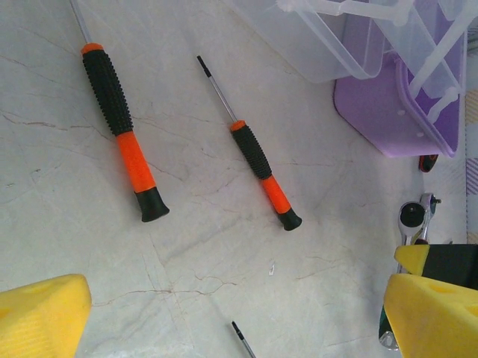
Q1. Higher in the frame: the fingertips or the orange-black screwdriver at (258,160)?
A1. the orange-black screwdriver at (258,160)

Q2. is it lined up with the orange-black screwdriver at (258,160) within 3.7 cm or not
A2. yes

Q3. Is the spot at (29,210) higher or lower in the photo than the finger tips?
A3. higher

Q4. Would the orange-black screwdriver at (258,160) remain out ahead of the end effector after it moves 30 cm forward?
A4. no

